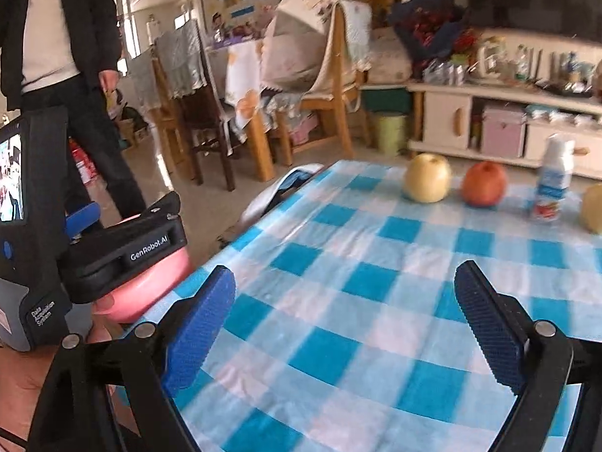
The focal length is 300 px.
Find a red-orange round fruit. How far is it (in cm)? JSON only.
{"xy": [484, 183], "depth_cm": 42.8}
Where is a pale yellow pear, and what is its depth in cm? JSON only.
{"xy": [428, 171], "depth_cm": 45.3}
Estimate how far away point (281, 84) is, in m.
1.568
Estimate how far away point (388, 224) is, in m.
0.446
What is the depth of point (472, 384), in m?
0.208
